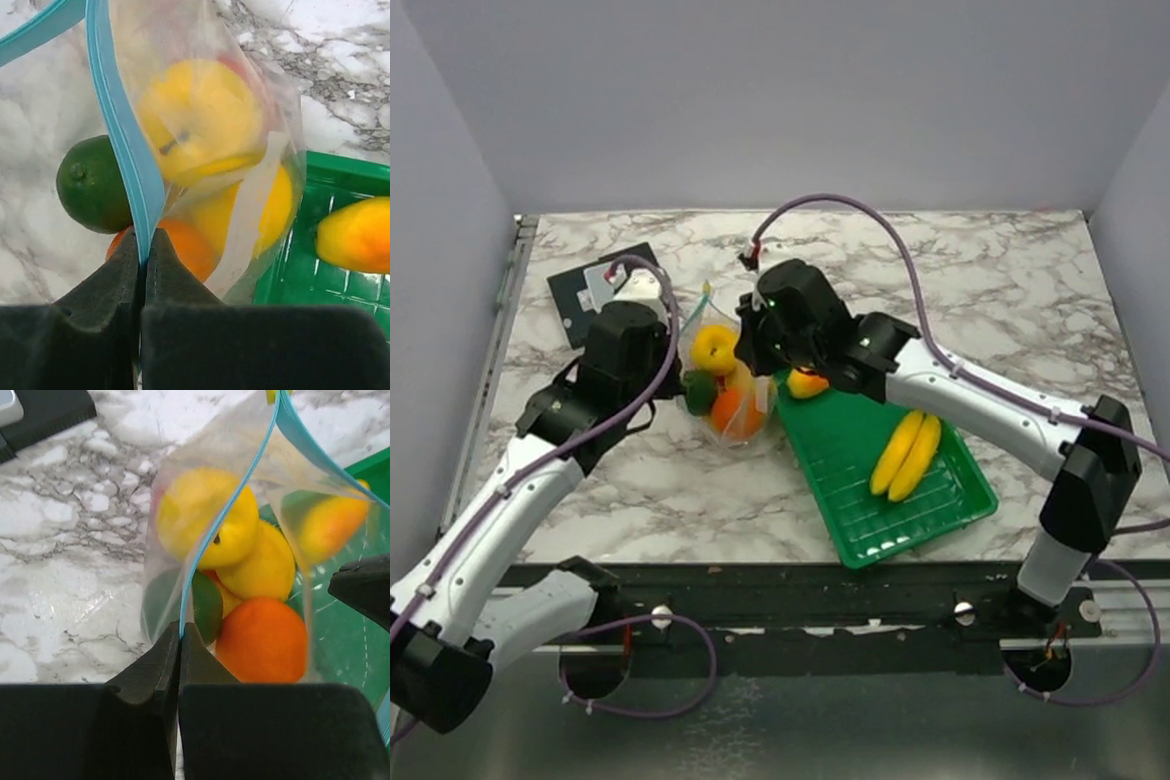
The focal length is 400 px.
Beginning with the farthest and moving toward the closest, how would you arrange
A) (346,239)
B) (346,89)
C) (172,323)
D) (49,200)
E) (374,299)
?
1. (49,200)
2. (346,89)
3. (374,299)
4. (346,239)
5. (172,323)

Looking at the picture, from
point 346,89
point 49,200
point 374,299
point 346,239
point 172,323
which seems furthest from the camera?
point 49,200

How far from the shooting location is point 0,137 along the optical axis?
42.4 centimetres

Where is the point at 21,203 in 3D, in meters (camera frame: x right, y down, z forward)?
(-0.185, 0.009, 0.412)

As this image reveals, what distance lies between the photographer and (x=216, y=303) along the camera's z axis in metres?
0.080

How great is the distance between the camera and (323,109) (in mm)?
364

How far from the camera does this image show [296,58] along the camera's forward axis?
372mm

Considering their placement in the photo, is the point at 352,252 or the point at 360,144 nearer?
the point at 352,252

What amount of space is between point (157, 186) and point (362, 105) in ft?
0.962

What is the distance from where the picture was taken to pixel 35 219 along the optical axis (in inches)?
16.04

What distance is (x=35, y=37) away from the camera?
122 mm

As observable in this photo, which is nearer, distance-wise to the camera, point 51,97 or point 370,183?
point 370,183

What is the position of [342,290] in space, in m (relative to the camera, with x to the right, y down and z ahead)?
(0.123, 0.081, 0.344)

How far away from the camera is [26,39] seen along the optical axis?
122mm

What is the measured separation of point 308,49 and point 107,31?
303 mm

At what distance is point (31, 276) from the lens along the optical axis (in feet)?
1.321

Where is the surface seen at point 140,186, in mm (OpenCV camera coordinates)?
(-16, -2, 115)

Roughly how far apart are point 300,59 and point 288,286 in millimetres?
206

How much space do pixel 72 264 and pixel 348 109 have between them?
0.300m

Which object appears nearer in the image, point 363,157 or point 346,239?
point 346,239

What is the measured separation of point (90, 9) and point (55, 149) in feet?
1.065

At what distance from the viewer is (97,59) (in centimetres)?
10.9

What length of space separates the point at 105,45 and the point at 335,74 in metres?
0.303
